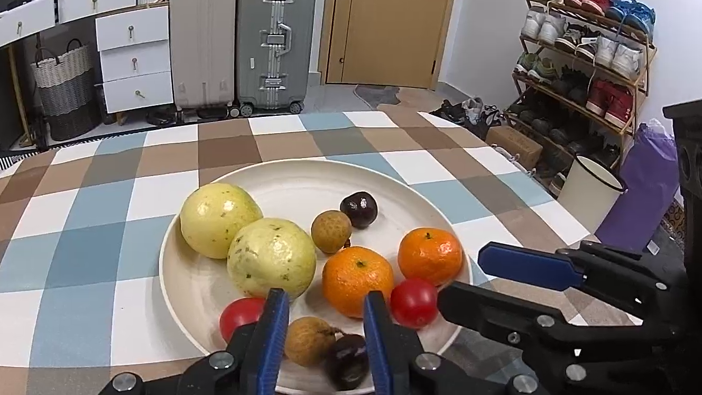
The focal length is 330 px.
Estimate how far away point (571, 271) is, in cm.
14.1
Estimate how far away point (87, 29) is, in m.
1.31
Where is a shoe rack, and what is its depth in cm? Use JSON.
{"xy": [560, 8], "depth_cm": 121.1}
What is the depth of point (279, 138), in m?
0.46
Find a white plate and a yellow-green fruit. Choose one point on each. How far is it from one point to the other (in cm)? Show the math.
White plate: at (289, 190), depth ≈ 34.1 cm
Yellow-green fruit: at (216, 211), depth ≈ 23.7 cm
Gap in the image plane ≈ 5.0 cm
Depth gap = 34.1 - 23.7 = 10.4 cm
Distance = √(gap in the image plane² + depth gap²) = √(5.0² + 10.4²) = 11.5 cm
